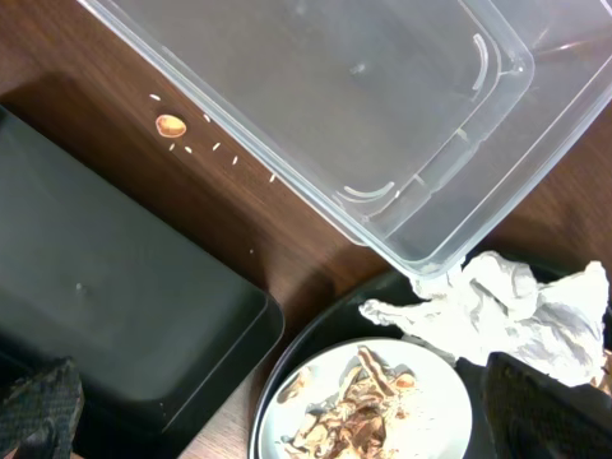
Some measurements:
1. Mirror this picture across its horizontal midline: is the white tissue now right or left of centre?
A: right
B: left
A
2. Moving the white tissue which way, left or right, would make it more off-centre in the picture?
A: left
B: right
B
